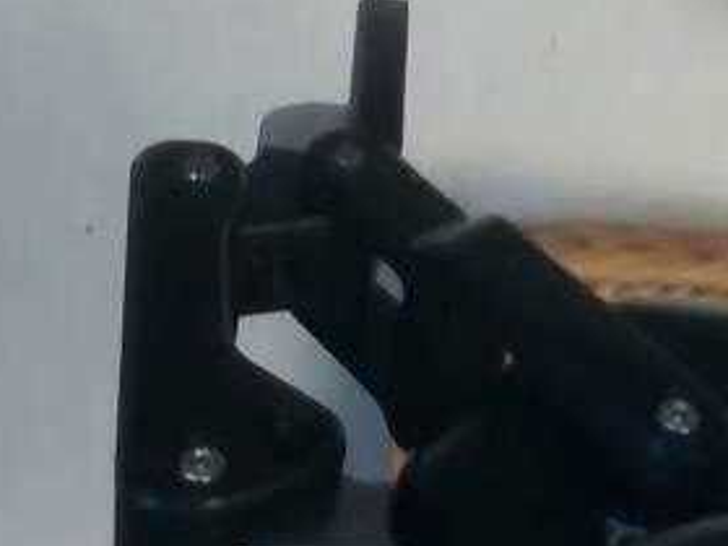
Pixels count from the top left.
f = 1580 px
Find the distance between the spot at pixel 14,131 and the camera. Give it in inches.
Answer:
20.5 inches.
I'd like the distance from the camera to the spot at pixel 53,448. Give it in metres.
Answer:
0.595 metres.
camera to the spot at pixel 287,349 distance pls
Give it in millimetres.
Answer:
570 millimetres.
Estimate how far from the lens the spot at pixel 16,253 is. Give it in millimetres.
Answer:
548 millimetres.
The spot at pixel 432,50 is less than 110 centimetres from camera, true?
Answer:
Yes.
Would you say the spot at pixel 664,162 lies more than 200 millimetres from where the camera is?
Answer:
Yes.
